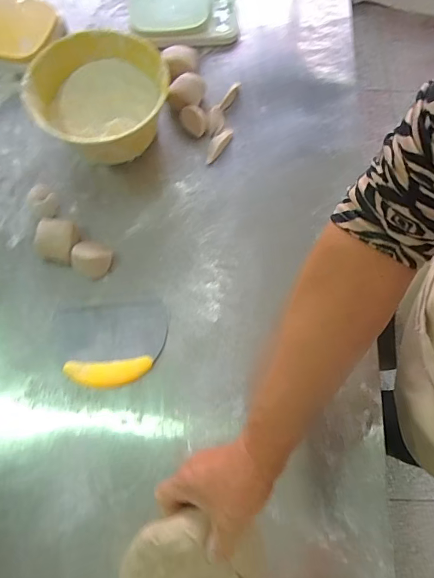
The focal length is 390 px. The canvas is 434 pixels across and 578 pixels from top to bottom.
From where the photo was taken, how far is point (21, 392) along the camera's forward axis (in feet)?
1.681

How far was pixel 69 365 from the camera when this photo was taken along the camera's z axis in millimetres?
522

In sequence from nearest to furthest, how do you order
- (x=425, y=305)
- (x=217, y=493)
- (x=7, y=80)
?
(x=217, y=493) → (x=425, y=305) → (x=7, y=80)

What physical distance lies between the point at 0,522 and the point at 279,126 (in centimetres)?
69.0

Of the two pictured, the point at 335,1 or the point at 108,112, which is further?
the point at 335,1

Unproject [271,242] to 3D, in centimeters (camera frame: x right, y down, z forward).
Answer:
(8.2, -7.0, 58.4)

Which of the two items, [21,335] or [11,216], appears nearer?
[21,335]

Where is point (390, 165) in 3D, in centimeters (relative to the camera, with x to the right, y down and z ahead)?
(11.4, -8.1, 25.6)

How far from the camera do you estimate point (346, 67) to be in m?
0.690

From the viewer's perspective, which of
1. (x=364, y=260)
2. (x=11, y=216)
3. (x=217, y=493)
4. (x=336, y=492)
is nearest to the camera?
(x=364, y=260)

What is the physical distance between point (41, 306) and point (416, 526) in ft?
3.925

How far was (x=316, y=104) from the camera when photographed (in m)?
0.669

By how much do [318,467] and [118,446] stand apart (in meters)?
0.255

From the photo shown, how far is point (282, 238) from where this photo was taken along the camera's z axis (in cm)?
58.6

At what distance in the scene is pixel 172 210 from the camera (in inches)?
23.75

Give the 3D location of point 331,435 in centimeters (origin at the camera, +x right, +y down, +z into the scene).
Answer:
(14.8, 18.8, 49.8)

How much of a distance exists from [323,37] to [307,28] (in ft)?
0.113

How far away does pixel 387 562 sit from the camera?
45.1 cm

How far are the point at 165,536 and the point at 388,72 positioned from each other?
189.8cm

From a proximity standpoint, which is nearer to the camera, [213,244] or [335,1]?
[213,244]

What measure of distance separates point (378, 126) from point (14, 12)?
1.344 metres

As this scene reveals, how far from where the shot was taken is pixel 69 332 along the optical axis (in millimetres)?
543

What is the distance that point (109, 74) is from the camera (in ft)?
2.041
